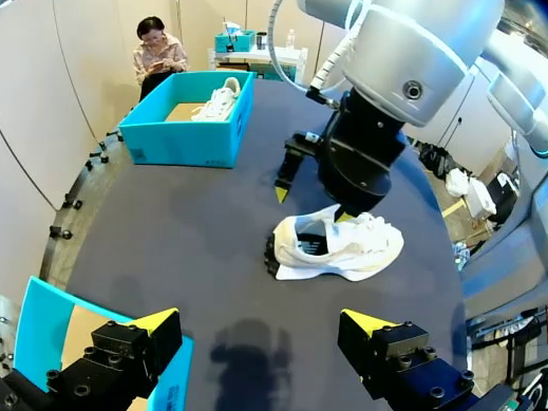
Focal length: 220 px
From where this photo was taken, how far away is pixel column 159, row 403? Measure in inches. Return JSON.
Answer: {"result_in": 6.2}
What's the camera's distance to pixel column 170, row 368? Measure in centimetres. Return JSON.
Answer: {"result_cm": 20.8}
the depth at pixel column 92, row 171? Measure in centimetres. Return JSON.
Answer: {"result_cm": 158.4}
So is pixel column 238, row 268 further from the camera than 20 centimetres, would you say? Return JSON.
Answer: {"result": true}
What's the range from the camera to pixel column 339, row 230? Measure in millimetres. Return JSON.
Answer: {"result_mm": 368}
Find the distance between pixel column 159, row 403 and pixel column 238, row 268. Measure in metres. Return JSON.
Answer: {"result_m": 0.277}
